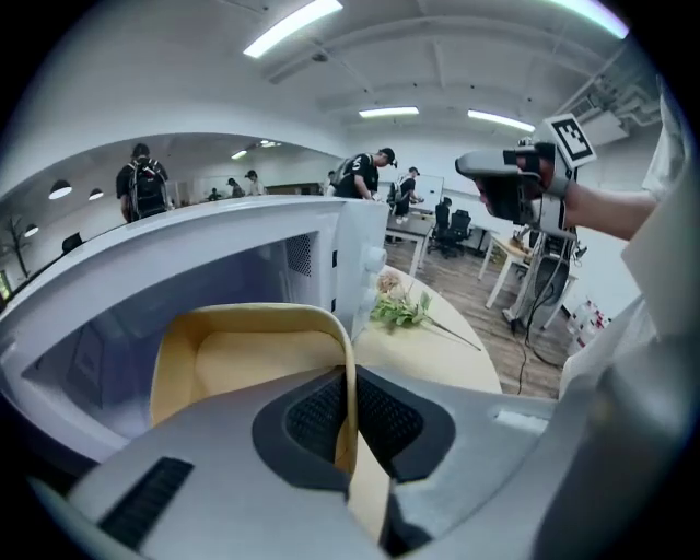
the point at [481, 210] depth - 135.6 in
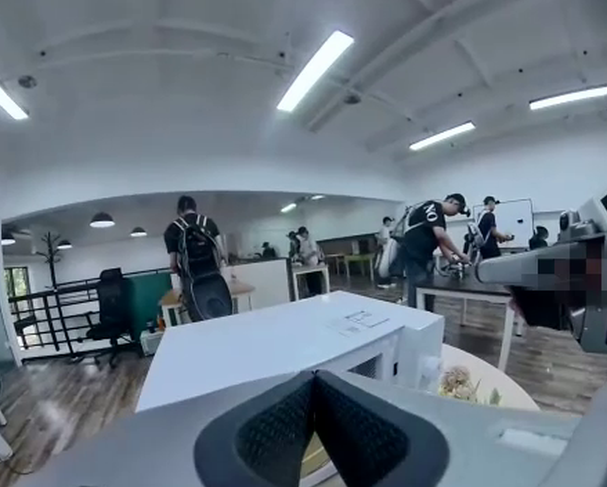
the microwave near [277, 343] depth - 12.0 in
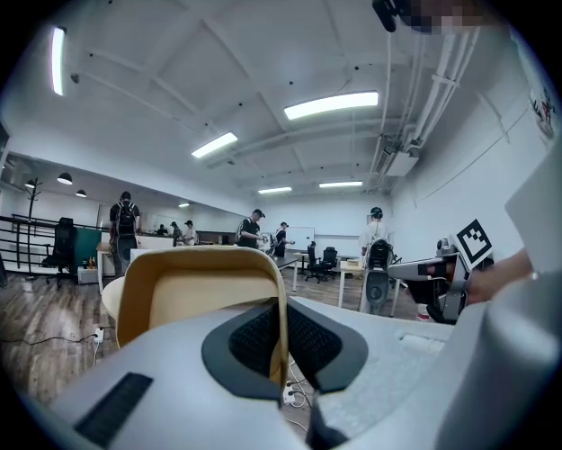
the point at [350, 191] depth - 191.7 in
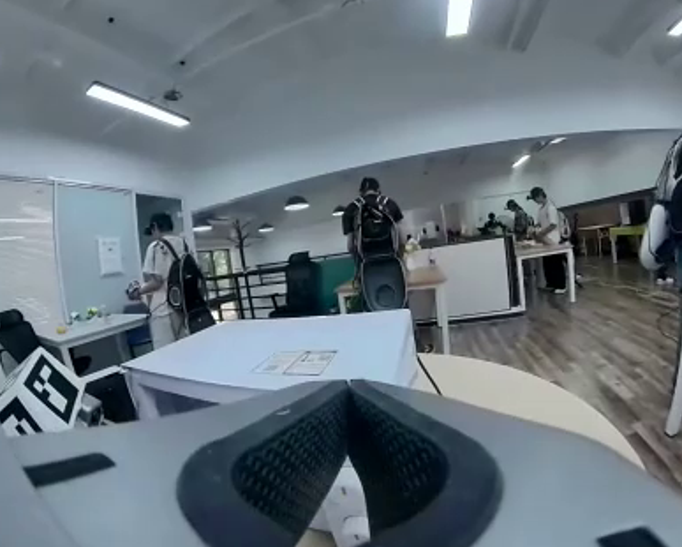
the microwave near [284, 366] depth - 13.1 in
